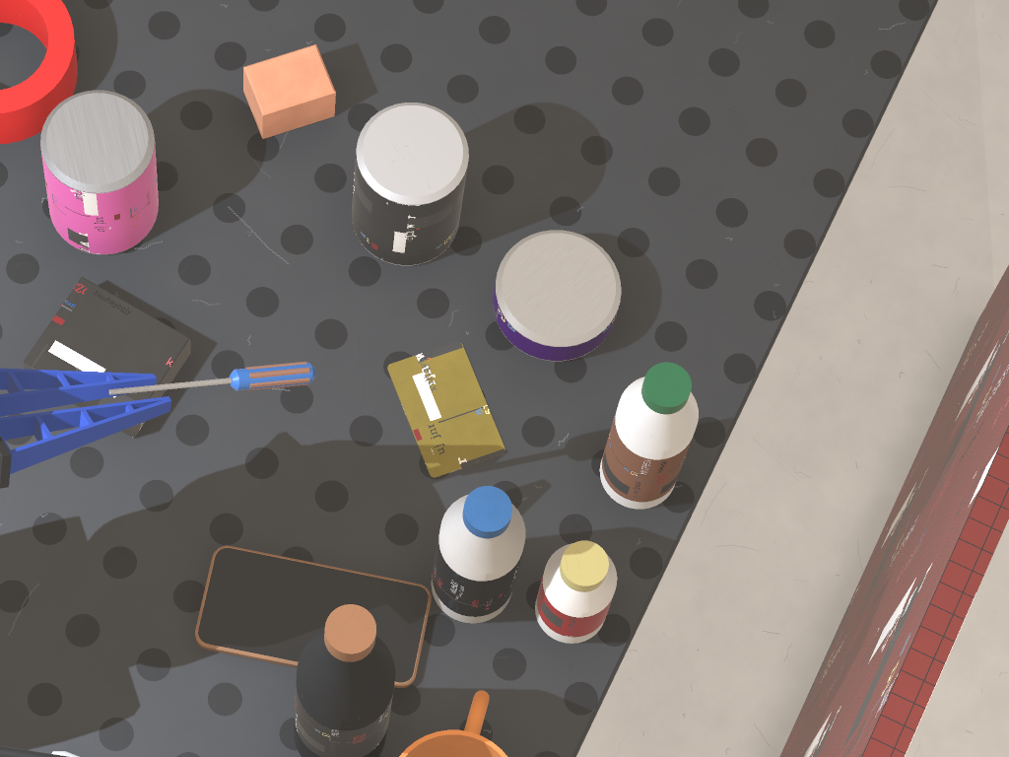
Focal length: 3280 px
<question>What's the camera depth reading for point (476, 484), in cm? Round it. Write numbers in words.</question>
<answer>two hundred nineteen centimetres</answer>
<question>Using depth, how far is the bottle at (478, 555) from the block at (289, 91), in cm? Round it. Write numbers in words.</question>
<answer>thirty-nine centimetres</answer>
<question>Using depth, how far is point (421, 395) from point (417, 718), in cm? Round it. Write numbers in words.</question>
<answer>twenty-two centimetres</answer>
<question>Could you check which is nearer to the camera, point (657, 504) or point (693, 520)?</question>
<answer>point (657, 504)</answer>
